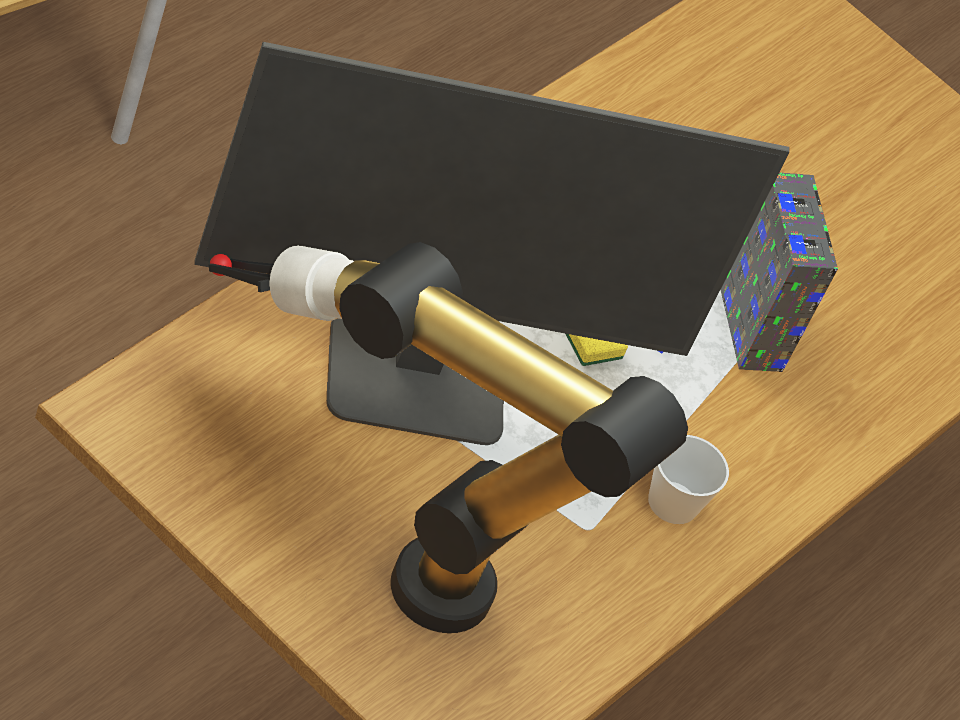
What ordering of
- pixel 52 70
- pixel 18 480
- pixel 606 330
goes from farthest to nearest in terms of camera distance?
pixel 52 70, pixel 18 480, pixel 606 330

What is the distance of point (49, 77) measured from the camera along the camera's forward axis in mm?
5417

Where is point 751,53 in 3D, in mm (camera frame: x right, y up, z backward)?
(375, 424, -4610)

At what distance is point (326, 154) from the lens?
148.28 inches

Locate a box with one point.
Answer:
(779, 275)

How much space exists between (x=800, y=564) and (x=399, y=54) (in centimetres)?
115.0

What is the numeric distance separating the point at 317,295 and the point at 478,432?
1.360 feet

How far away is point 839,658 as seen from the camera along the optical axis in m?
5.103

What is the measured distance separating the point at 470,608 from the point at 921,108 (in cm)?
119.0

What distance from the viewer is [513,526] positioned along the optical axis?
370.1cm

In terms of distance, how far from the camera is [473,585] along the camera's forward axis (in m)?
3.839

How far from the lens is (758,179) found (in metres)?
3.789

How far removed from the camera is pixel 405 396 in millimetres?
4046

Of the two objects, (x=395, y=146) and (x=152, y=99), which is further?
(x=152, y=99)

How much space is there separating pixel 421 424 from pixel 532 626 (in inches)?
11.73

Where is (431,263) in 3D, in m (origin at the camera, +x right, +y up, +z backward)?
(-0.053, 0.105, -3.639)

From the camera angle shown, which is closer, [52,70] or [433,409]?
[433,409]

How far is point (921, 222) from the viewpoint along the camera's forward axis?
4.491m
